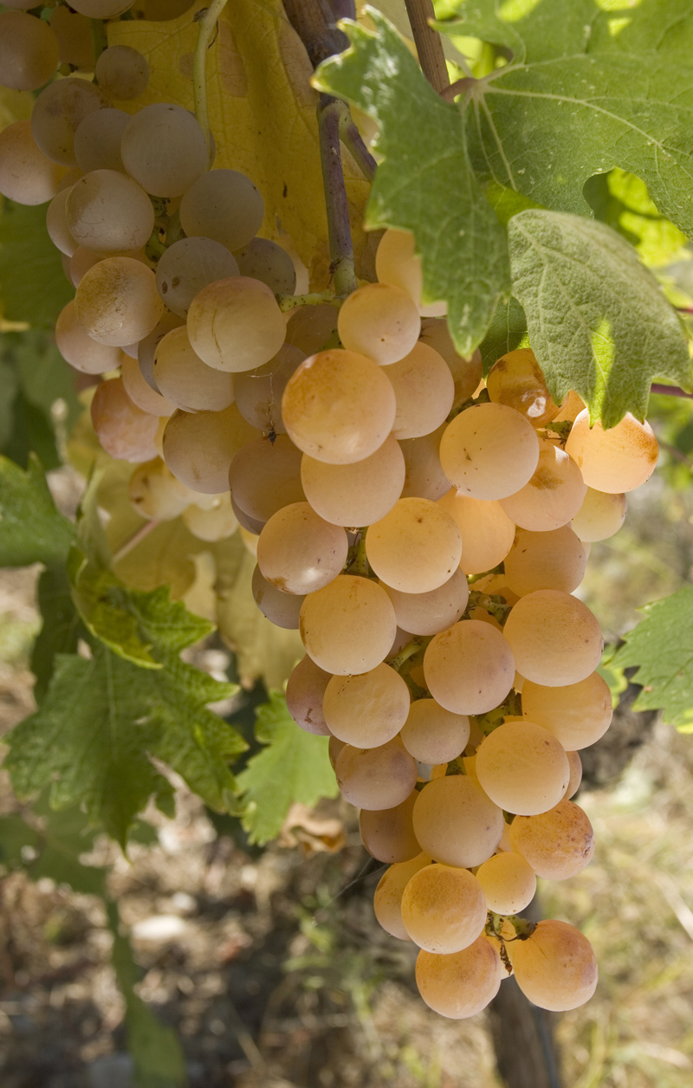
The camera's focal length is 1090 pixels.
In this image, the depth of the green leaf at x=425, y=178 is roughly 0.175 meters.
